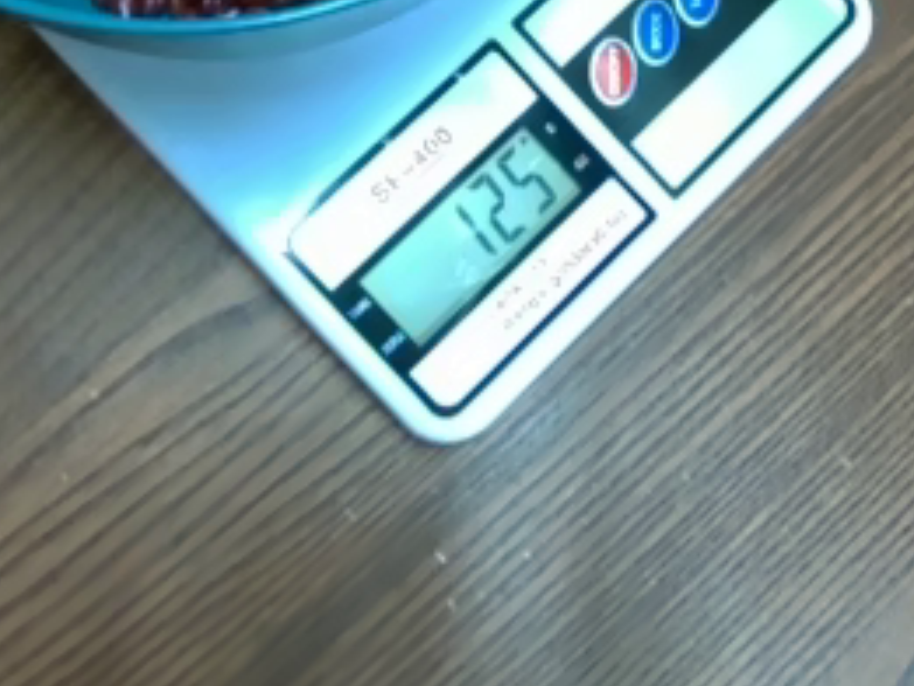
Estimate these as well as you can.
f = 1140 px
Q1. Check whether the width of the display near (499,208) is under 4 centimeters. True or false?
A1. True

Q2. What is the longest measurement of the display near (499,208)?
A2. 5.2 centimeters

Q3. Looking at this photo, what's the depth of the display near (499,208)?
A3. 26.0 centimeters

